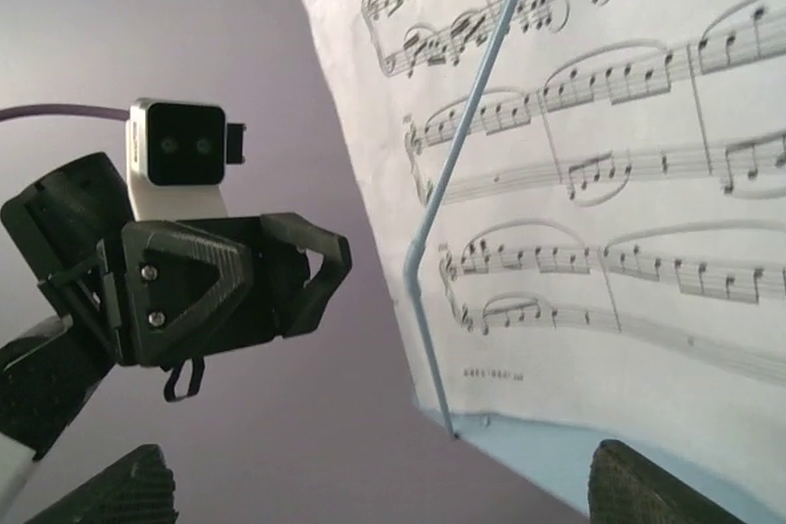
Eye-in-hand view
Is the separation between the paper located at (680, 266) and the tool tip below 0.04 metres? no
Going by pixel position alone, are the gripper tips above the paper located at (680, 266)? no
